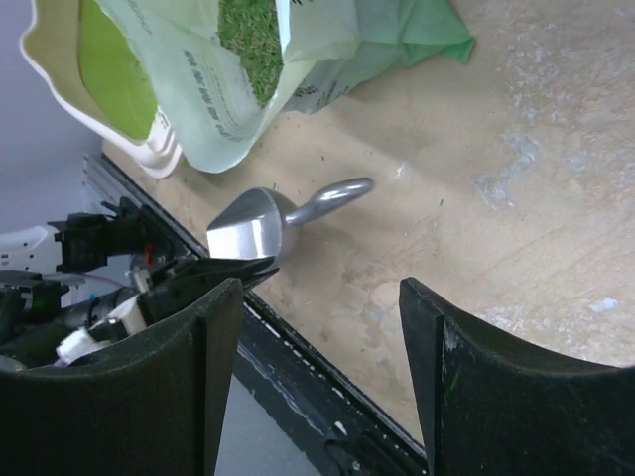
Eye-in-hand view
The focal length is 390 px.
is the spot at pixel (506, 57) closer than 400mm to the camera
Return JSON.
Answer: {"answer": true}
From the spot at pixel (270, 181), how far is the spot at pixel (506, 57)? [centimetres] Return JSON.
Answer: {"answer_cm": 28.2}
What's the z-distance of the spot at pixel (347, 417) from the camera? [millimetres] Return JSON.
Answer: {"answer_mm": 430}
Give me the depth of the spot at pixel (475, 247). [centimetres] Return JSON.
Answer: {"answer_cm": 32.1}
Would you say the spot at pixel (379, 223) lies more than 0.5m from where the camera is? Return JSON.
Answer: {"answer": false}
